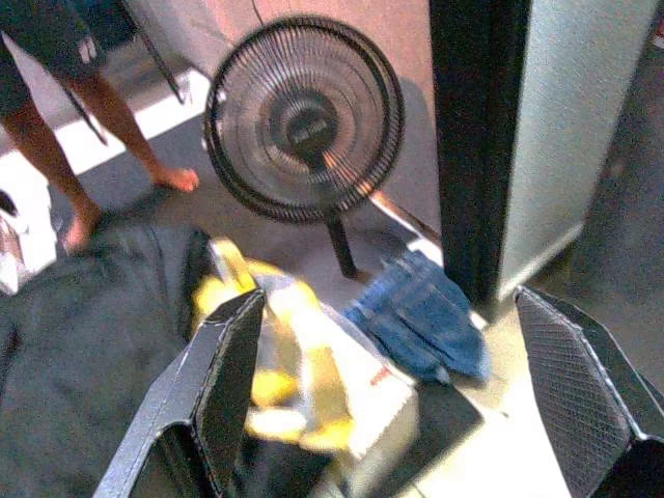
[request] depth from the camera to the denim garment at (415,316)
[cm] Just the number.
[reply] 88.9
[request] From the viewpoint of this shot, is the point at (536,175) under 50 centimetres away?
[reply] Nope.
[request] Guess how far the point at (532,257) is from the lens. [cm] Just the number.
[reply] 86.7
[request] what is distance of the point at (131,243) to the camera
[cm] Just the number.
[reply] 35.0
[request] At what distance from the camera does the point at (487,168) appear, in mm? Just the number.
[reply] 626
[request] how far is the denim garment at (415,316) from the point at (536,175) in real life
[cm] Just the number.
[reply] 36.9
